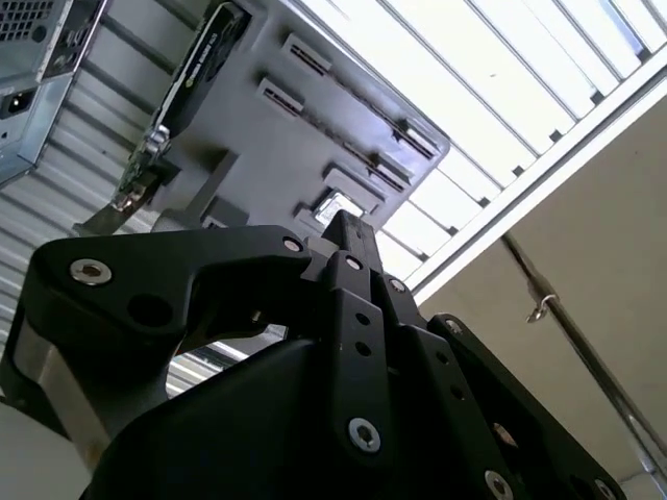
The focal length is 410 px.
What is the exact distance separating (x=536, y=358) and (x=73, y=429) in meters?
1.801

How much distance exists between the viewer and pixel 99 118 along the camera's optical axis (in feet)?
1.125

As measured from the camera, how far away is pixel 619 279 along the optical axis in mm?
1358

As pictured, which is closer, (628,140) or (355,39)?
(355,39)

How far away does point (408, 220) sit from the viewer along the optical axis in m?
0.392

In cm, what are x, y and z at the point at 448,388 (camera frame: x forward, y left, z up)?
(8.2, -2.3, -2.8)

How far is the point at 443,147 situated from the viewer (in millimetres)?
347

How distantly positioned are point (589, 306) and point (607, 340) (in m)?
0.206

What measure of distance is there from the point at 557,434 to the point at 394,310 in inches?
1.78

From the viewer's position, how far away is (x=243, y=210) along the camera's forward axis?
1.244 feet

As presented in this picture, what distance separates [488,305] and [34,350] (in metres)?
1.521

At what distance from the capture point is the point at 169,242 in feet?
0.286

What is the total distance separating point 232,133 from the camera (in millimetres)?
342

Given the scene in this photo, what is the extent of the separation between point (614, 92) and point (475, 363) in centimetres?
33.4

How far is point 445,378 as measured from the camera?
0.276ft

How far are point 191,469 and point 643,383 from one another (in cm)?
210.7

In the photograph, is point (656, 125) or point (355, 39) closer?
point (355, 39)

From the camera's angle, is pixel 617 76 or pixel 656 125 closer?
pixel 617 76

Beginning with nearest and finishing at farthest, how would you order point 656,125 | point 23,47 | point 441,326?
point 441,326
point 23,47
point 656,125

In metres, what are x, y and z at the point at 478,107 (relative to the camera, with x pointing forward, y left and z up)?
(0.337, -0.120, 0.116)

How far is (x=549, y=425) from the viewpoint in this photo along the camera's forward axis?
89 mm

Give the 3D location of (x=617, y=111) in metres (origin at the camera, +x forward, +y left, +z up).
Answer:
(0.341, -0.238, 0.115)

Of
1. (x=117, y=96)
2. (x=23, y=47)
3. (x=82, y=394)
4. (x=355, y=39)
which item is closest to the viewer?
(x=82, y=394)
